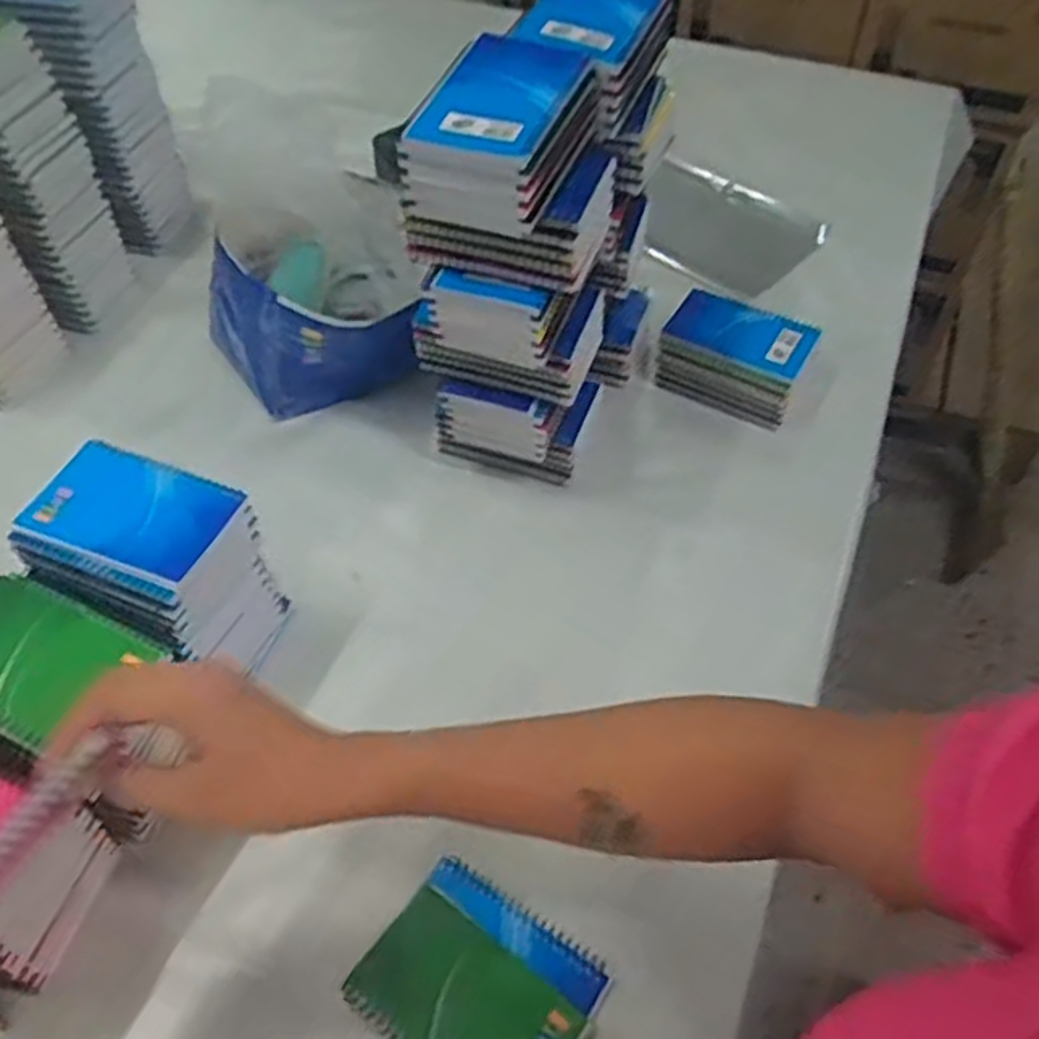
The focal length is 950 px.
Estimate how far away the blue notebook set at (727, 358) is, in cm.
90.4
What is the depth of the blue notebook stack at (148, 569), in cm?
68.4
